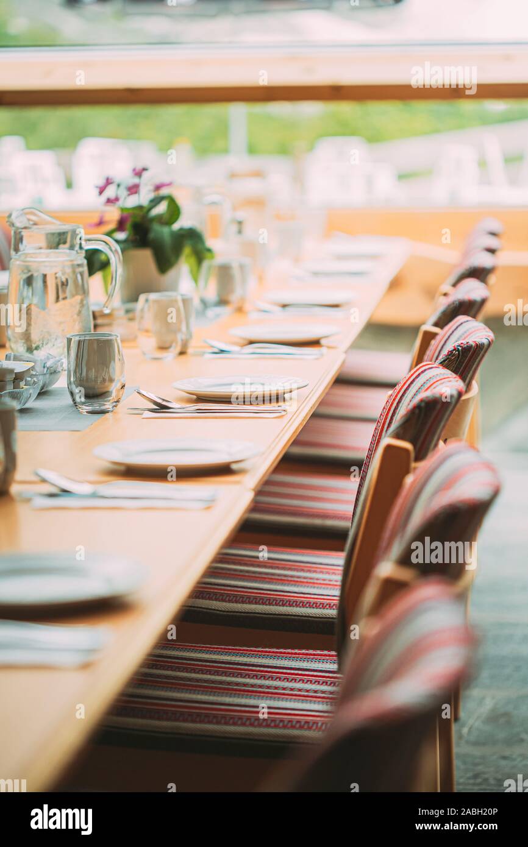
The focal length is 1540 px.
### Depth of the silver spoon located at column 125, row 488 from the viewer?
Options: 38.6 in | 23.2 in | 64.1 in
64.1 in

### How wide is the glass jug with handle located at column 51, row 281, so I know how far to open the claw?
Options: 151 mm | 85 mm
151 mm

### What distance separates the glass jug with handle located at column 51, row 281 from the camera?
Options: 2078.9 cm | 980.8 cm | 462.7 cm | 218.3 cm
218.3 cm

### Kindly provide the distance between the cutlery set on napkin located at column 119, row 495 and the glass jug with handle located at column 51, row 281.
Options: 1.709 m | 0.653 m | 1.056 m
0.653 m

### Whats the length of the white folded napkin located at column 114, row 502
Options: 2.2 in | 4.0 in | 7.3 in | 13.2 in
7.3 in

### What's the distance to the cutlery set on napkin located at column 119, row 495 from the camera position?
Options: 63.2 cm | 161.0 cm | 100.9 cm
161.0 cm

